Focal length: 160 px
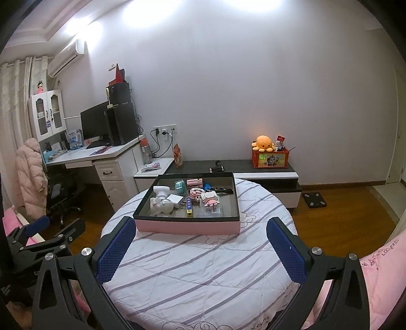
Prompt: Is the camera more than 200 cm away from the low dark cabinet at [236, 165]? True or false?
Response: false

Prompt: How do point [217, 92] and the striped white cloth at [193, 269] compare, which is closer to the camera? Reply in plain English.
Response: The striped white cloth at [193, 269] is nearer.

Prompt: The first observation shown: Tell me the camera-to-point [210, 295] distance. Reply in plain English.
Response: Roughly 23 cm.

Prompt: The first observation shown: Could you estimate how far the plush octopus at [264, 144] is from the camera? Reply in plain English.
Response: Close to 123 cm.

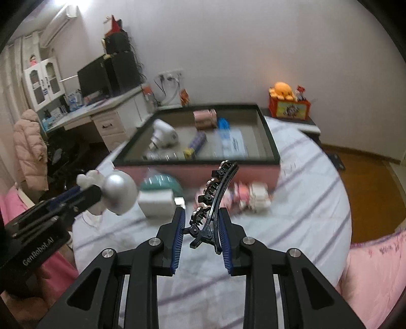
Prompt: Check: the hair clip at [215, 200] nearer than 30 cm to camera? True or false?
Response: true

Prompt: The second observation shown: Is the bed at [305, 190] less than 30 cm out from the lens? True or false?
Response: true

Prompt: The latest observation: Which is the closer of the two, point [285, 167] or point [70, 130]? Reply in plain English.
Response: I'd say point [285, 167].

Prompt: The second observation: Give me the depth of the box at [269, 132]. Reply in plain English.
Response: Depth: 25 cm.

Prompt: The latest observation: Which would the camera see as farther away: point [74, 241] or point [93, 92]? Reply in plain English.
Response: That would be point [93, 92].

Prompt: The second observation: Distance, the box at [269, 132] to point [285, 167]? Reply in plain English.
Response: It's about 7 cm.

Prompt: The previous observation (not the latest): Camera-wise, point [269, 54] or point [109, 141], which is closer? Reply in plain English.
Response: Looks like point [269, 54].

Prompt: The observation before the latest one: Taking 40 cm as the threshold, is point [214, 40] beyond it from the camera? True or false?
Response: true

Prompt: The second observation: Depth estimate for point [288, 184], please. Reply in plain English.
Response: It's 23 cm away.

